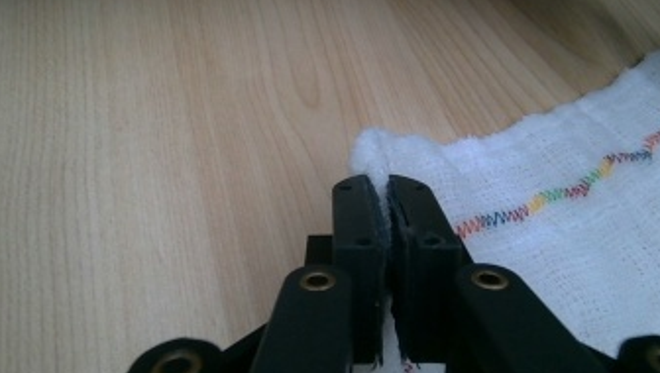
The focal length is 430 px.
the point at (360,256) camera range: 75mm
the point at (130,336) → the point at (75,366) length: 14mm
the point at (543,128) camera distance: 161mm
estimated depth of the point at (242,83): 156mm
the point at (75,366) distance from viewpoint: 109mm
the point at (130,336) depth value: 114mm
the point at (543,128)–the point at (242,83) distance: 115mm
